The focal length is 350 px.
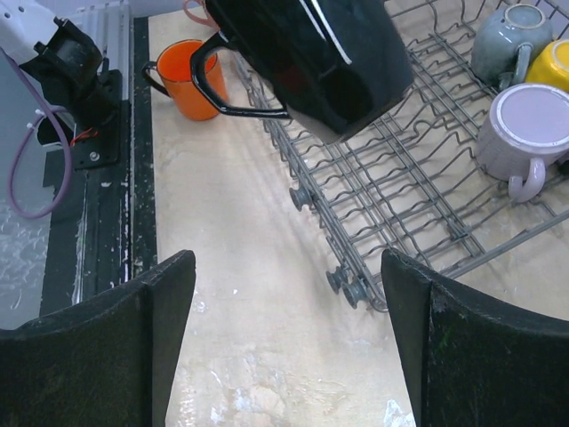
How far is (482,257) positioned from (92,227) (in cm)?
49.5

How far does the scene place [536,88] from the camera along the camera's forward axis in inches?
16.56

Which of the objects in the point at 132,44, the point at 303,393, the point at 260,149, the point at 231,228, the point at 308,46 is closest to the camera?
the point at 308,46

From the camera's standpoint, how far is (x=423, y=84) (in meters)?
0.56

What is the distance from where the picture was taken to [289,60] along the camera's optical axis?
7.19 inches

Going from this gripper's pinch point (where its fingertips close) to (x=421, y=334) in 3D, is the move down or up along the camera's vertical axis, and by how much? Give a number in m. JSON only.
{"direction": "down", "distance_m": 0.019}

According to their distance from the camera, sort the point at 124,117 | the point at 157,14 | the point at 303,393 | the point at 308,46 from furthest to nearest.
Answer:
the point at 157,14
the point at 124,117
the point at 303,393
the point at 308,46

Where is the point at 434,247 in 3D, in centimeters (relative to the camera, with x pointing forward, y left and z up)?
(44.2, -18.2, -3.7)

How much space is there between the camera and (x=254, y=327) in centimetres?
42.0

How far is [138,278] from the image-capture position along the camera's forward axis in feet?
0.36

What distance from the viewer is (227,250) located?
464mm

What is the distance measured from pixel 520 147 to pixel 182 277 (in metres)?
0.42

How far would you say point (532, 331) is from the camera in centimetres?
5.8

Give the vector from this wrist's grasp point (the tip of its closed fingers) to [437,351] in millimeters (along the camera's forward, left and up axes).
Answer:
(-57, -41, -20)

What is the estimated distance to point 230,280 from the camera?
0.45 metres

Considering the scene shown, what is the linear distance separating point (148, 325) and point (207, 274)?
0.36 meters

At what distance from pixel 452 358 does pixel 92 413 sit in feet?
0.28

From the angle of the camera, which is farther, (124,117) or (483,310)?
(124,117)

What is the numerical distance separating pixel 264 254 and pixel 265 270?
22 millimetres

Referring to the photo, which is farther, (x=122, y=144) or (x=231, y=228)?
(x=122, y=144)

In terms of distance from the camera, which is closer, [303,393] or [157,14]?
[303,393]

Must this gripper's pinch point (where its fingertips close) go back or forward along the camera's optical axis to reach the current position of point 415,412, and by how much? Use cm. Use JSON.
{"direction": "back", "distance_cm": 3.9}

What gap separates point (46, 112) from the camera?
0.55m

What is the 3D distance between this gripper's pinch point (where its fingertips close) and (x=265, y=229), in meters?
0.33

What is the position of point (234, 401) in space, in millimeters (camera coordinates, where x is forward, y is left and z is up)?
(387, 63, -205)

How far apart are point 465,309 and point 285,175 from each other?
0.44 meters

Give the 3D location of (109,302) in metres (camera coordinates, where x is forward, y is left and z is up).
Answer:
(0.090, 0.047, -0.022)
